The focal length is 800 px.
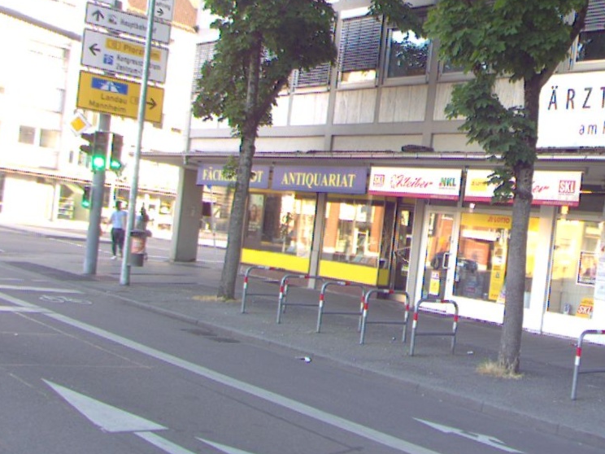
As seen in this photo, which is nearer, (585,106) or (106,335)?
(106,335)

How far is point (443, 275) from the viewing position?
18267mm

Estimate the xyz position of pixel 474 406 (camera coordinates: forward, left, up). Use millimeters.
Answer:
(8453, -1847, -1871)

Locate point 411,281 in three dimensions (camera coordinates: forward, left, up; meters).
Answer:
(17.99, -2.48, -1.18)

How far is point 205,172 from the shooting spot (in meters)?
22.5

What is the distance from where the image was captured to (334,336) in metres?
12.7

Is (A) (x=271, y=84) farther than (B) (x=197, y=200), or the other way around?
(B) (x=197, y=200)

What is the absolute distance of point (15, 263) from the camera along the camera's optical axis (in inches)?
859

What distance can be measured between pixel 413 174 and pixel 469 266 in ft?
11.9

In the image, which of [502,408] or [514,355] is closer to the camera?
[502,408]

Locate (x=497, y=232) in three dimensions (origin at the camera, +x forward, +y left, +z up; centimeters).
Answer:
(1617, -400, -10)

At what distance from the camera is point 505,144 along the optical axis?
33.2 ft

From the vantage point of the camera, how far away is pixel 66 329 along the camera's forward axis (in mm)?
11351

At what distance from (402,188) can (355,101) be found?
4.64 meters

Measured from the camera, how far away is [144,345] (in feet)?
34.9

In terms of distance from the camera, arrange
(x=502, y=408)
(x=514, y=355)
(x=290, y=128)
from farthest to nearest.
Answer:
1. (x=290, y=128)
2. (x=514, y=355)
3. (x=502, y=408)

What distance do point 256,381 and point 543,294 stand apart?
7.96m

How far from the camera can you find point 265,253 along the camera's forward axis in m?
22.8

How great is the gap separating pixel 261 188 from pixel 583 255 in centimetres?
859

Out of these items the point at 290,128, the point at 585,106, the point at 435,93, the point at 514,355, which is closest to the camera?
the point at 514,355

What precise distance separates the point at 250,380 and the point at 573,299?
839 cm

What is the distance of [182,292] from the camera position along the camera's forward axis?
718 inches

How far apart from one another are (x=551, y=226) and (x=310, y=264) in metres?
7.67
